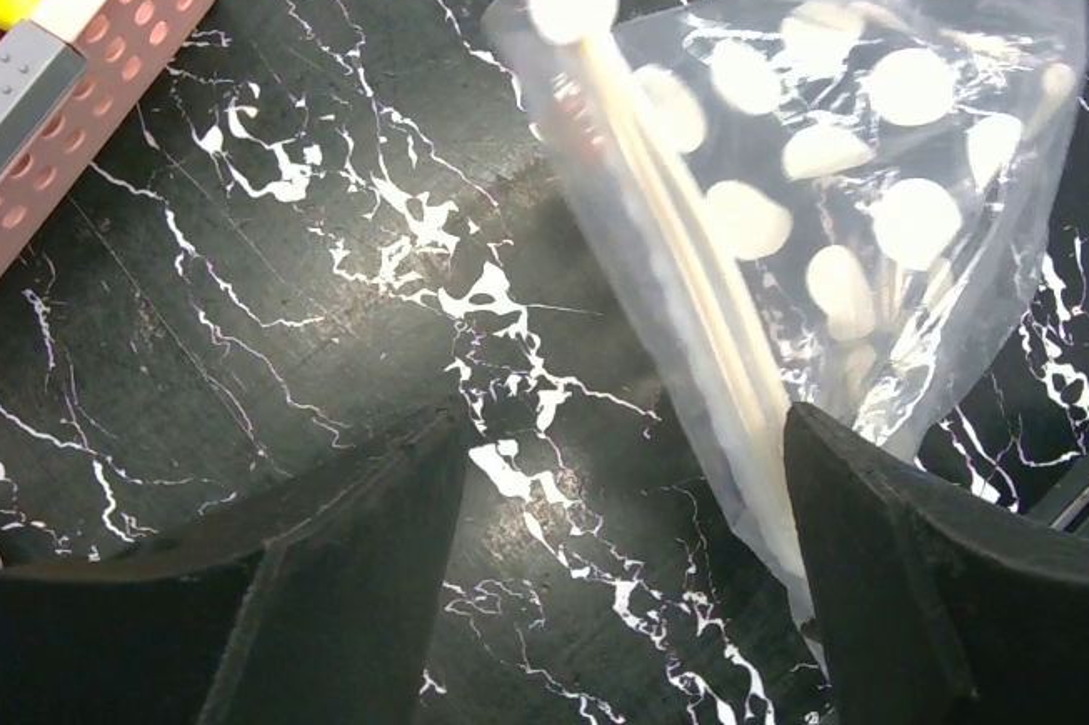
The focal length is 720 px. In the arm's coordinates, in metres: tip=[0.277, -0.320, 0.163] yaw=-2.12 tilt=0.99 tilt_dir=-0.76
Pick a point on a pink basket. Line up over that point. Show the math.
Pink basket: at (144, 4)
Spot straight below the gripper: (516, 403)
Offset right in the picture ≈ -0.122 m
Offset up in the picture ≈ 0.121 m
Picture right, in the arm's axes = (cos(yaw), sin(yaw)) = (cos(-2.12), sin(-2.12)) = (-0.522, -0.853)
Picture up, in the arm's axes = (-sin(yaw), cos(yaw)) = (0.853, -0.522)
Move = offset right · picture right + offset up · picture up = -0.122 · (-0.522, -0.853) + 0.121 · (0.853, -0.522) = (0.167, 0.041) m
Target = tip + move = (0.277, -0.320) + (0.167, 0.041) = (0.444, -0.279) m
Length of the move = √(0.167² + 0.041²) = 0.172 m
Lined up before moving (within 0.02 m)? 0.172 ≥ 0.02, so no
